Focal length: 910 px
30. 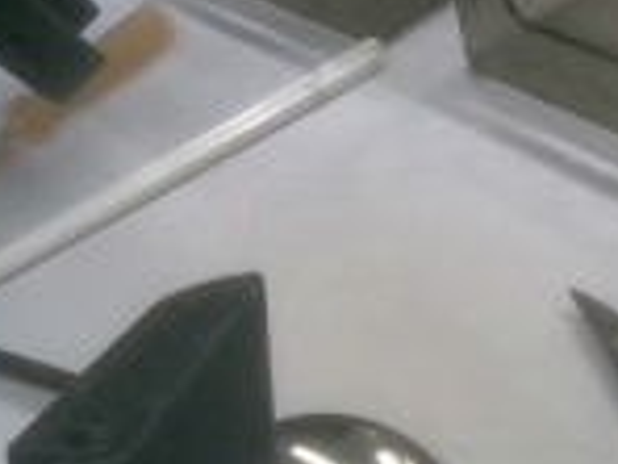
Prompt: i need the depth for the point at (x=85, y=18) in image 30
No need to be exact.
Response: I'd say 0.37 m.

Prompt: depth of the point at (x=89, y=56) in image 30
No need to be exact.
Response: About 0.32 m.

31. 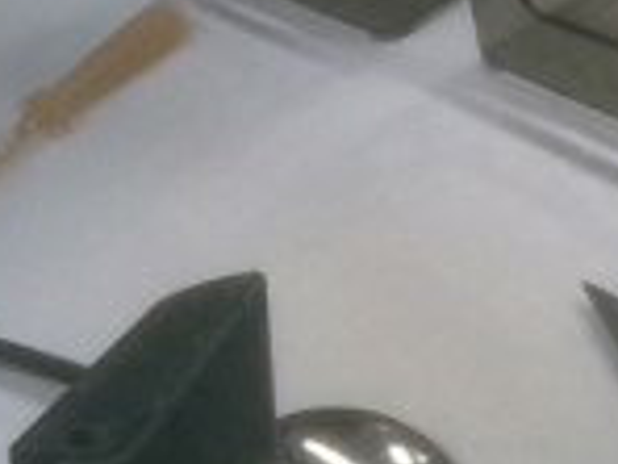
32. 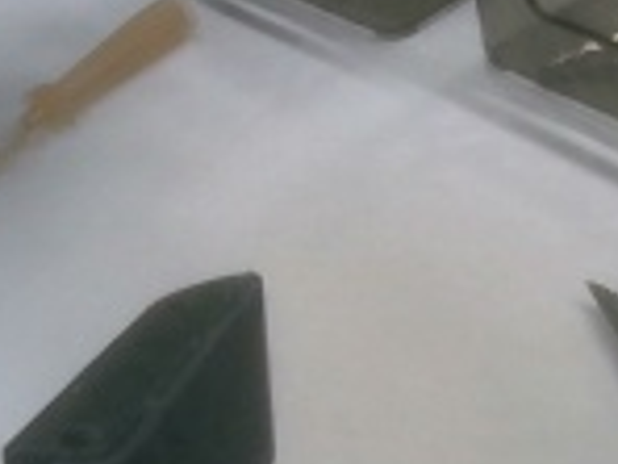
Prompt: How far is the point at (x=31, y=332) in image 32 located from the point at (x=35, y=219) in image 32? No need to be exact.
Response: 0.06 m

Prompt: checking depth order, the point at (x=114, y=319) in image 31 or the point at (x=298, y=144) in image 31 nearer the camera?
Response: It looks like the point at (x=114, y=319) in image 31 is nearer.

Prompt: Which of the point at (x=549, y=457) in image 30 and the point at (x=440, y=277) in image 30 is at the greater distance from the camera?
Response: That would be the point at (x=440, y=277) in image 30.

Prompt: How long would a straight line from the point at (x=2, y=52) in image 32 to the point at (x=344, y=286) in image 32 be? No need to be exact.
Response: roughly 0.25 m

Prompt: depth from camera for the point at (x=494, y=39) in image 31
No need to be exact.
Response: 0.33 m or so.

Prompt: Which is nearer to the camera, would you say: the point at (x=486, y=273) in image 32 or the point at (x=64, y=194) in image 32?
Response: Should be the point at (x=486, y=273) in image 32.

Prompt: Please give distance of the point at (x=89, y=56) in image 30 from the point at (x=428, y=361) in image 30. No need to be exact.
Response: Best guess: 0.16 m.

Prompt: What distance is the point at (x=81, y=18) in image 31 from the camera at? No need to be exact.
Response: Close to 0.46 m.

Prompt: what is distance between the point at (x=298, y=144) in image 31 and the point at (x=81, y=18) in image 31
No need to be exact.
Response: Best guess: 0.17 m.

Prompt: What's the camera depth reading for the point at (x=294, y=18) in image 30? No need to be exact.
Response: Looks like 0.41 m.

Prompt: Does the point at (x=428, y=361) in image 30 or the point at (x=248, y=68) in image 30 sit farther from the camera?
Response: The point at (x=248, y=68) in image 30 is further.

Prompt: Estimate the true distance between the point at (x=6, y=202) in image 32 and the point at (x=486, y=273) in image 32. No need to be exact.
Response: Around 0.18 m, point to point.

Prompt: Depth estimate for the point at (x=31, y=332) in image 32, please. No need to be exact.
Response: I'd say 0.30 m.

